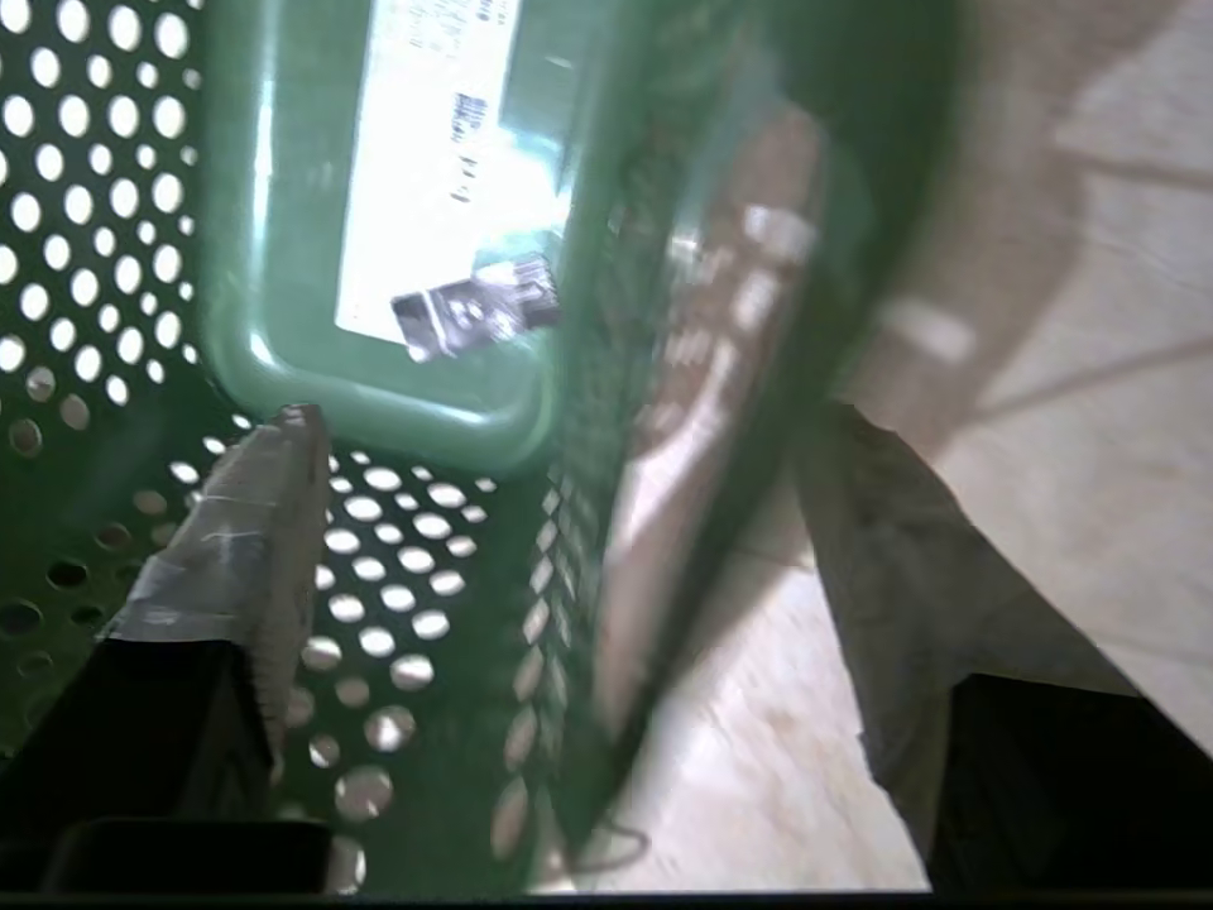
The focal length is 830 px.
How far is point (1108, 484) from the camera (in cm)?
41.6
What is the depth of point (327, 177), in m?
0.423
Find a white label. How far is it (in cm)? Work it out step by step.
Position in the image: (436, 39)
Edge pixels: (354, 156), (480, 175)
Size in pixels = √((480 − 354)² + (175 − 156)²) = 127 px
True size ≈ 6.4 cm
Depth = focal length × true size ÷ size in pixels = 830 × 6.4 ÷ 127 = 41.8 cm
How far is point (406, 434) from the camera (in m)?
0.455
